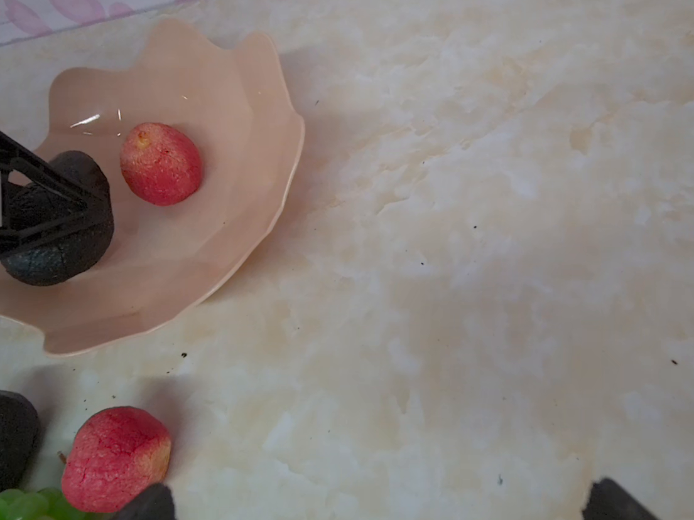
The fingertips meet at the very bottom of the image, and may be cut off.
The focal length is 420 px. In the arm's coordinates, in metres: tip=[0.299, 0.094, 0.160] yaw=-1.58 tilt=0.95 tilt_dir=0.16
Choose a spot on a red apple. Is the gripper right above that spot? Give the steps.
Red apple: pixel (160, 155)
Spot straight below the gripper: (437, 493)
Offset right in the picture ~ -0.179 m
Offset up in the picture ~ 0.205 m
Picture right, in the arm's axes = (cos(yaw), sin(yaw)) = (cos(-1.58), sin(-1.58)) = (-0.009, -1.000)
Picture up, in the arm's axes = (-sin(yaw), cos(yaw)) = (1.000, -0.009)
Move = offset right * picture right + offset up * picture up = -0.179 * (-0.009, -1.000) + 0.205 * (1.000, -0.009) = (0.207, 0.177) m
Goal = tip + move = (0.299, 0.094) + (0.207, 0.177) = (0.506, 0.271) m
Distance to move = sqrt(0.207**2 + 0.177**2) = 0.272 m
Lined up (within 0.02 m)? 0.272 >= 0.02, so no
